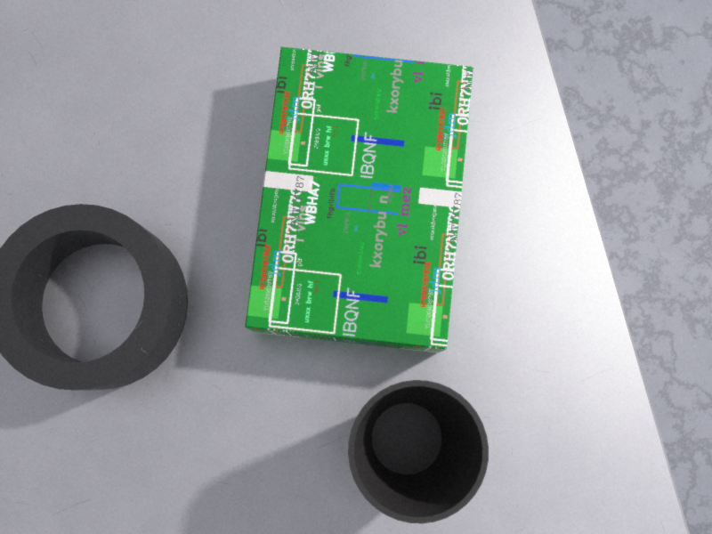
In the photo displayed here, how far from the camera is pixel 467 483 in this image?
0.423 metres

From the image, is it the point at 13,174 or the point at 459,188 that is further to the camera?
the point at 13,174

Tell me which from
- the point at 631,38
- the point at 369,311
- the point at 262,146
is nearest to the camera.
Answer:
the point at 369,311

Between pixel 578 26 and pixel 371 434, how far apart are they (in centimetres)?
111.2

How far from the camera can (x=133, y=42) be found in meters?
0.551

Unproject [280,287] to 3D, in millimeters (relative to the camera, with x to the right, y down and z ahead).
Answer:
(-43, 11, 478)

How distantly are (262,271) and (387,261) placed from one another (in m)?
0.071

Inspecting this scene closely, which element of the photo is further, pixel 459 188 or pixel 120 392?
pixel 120 392

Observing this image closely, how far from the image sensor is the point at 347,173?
1.600 ft

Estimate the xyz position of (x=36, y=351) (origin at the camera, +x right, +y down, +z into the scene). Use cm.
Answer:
(-18.1, 4.8, 47.5)

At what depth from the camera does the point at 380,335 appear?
0.475 m

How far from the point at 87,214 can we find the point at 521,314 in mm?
269

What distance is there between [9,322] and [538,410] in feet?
1.039

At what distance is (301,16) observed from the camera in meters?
0.554

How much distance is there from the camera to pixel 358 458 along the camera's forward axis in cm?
42.8

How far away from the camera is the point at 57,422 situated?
517 millimetres

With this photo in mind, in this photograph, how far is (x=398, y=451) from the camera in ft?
1.675
